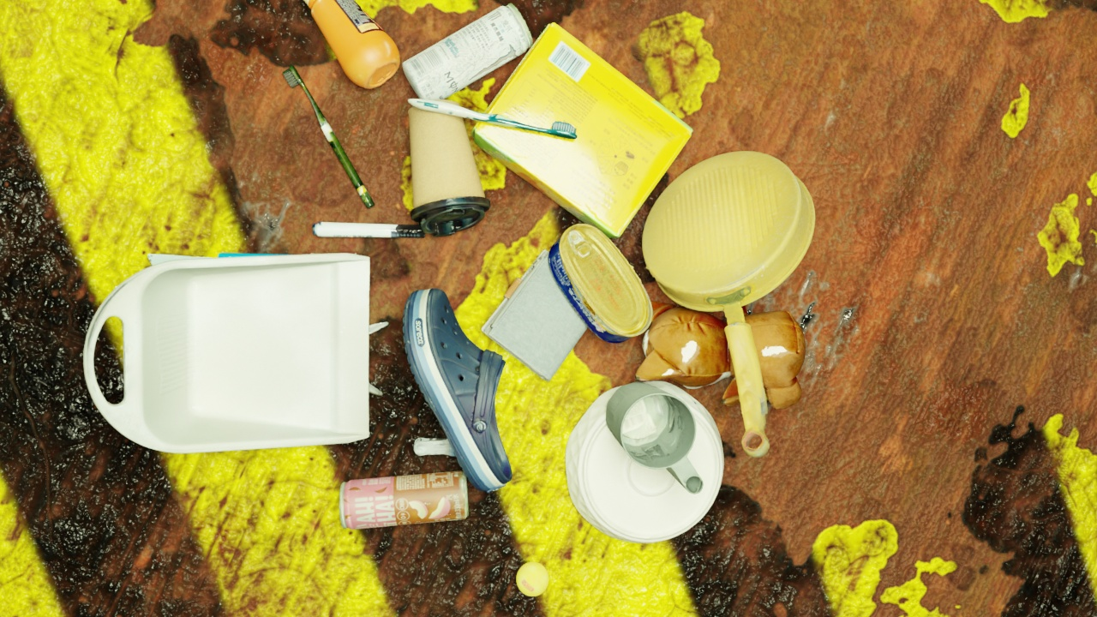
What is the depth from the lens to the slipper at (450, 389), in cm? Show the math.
Edges: (413, 291), (511, 478)
Physical span across the line of sight ≈ 24.4 cm
Span in the image = √((511 − 413)² + (478 − 291)²) = 211 px
Focal length ≈ 790 px
Depth = focal length × physical span / span in the image = 790 × 24.4 / 211 = 91.4 cm
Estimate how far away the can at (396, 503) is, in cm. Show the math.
Edges: (339, 506), (467, 494)
Physical span across the line of sight ≈ 15.3 cm
Span in the image = √((467 − 339)² + (506 − 494)²) = 129 px
Depth = focal length × physical span / span in the image = 790 × 15.3 / 129 = 93.7 cm
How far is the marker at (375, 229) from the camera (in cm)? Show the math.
Edges: (312, 229), (422, 231)
Physical span across the line of sight ≈ 13.0 cm
Span in the image = √((422 − 312)² + (231 − 229)²) = 110 px
Depth = focal length × physical span / span in the image = 790 × 13.0 / 110 = 93.4 cm
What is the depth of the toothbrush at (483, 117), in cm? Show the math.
Edges: (407, 100), (576, 132)
Physical span across the line of sight ≈ 19.0 cm
Span in the image = √((576 − 407)² + (132 − 100)²) = 172 px
Depth = focal length × physical span / span in the image = 790 × 19.0 / 172 = 87.3 cm
